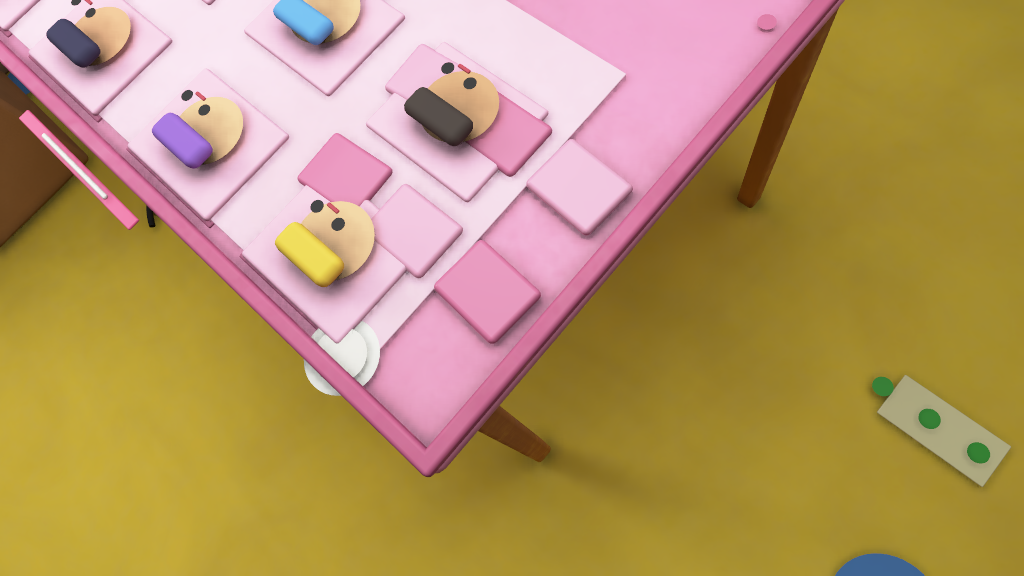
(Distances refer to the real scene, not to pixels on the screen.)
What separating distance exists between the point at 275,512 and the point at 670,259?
1051mm

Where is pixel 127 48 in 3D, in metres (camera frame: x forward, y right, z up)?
(0.947, -0.540, 0.337)

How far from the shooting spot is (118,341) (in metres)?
1.704

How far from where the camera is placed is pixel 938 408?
4.370ft

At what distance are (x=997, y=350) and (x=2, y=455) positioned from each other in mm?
2270

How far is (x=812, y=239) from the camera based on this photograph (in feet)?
4.886

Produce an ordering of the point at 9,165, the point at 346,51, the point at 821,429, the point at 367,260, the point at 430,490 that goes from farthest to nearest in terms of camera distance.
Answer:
the point at 9,165 > the point at 430,490 > the point at 821,429 > the point at 346,51 > the point at 367,260

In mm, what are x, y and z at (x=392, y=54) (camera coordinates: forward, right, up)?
(875, -155, 303)

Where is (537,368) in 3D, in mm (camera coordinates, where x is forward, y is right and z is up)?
(1503, 57, -180)

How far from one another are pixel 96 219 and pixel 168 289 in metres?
0.332

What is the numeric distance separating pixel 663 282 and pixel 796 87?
53.9 cm

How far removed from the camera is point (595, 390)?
1466 millimetres

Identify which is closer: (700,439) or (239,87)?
(239,87)

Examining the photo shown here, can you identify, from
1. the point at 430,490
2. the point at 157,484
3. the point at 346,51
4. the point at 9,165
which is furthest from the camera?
the point at 9,165

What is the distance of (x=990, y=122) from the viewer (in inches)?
59.22

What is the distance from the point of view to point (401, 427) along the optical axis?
2.316 feet

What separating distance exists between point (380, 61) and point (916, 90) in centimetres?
130.9

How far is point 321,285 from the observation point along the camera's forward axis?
749 millimetres

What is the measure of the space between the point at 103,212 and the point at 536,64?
1.524 metres

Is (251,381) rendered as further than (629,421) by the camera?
Yes

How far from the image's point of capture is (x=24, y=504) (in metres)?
1.608

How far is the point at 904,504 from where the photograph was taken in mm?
1300

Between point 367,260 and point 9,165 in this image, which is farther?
point 9,165
